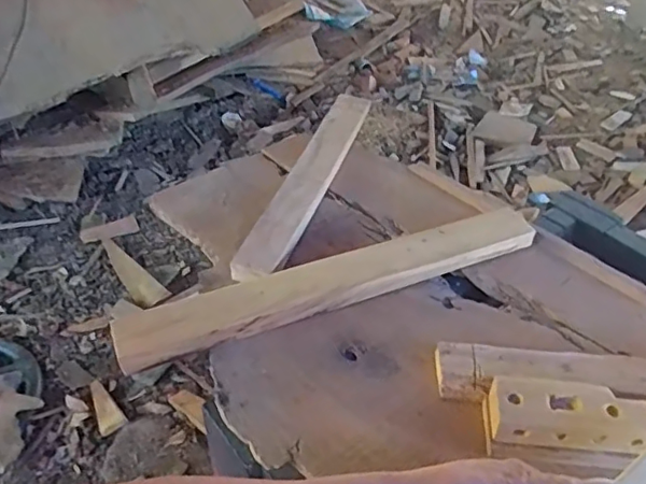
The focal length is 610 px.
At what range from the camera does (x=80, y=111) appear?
2.10 metres

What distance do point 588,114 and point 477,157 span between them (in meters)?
0.59

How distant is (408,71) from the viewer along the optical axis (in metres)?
2.71

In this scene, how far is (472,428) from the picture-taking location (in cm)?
50.4

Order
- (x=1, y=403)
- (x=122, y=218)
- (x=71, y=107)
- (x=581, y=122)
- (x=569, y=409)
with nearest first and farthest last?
1. (x=569, y=409)
2. (x=1, y=403)
3. (x=122, y=218)
4. (x=71, y=107)
5. (x=581, y=122)

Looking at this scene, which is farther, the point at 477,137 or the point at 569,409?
the point at 477,137

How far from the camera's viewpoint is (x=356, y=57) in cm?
280.6

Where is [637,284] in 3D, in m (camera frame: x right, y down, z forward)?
(0.329, 0.044, 0.633)

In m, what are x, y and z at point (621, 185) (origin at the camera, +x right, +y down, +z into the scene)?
(1.006, -0.190, 2.041)

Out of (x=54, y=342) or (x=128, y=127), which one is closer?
(x=54, y=342)

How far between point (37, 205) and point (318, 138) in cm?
143.7

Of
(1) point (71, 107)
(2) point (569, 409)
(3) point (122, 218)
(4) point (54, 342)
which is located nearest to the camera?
(2) point (569, 409)

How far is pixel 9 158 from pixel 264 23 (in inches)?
46.35

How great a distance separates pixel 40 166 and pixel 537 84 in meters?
2.05

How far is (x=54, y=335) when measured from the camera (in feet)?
5.12

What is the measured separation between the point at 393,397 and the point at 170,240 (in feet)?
4.54

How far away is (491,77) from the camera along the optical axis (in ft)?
9.00

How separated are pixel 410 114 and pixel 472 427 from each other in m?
2.02

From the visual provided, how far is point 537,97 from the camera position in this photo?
259.1 centimetres

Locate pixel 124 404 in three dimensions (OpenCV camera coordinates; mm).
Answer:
(-444, 365, 1355)

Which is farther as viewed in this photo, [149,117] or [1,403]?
[149,117]

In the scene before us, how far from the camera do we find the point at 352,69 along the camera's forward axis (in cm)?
272.6

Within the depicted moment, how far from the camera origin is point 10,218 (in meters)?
1.94
